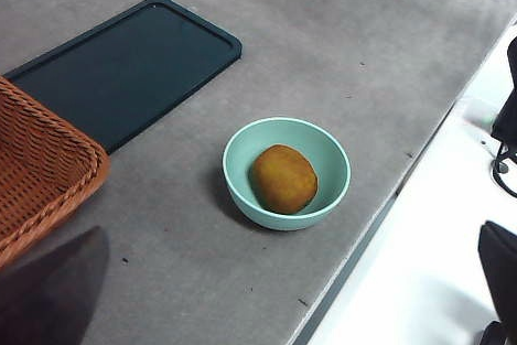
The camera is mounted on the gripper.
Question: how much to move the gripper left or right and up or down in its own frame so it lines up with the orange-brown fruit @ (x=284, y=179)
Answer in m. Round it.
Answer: It's 0.01 meters left and 0.15 meters down in the gripper's frame.

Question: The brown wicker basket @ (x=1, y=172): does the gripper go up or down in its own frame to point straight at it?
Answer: In gripper coordinates, the vertical direction toward the brown wicker basket @ (x=1, y=172) is down.

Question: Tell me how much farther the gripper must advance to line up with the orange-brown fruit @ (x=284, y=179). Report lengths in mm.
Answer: The orange-brown fruit @ (x=284, y=179): 312 millimeters.

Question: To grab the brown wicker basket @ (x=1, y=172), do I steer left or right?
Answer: Hmm, left.

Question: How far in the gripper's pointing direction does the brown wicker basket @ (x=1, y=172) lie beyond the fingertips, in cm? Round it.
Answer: Looks like 31 centimeters.

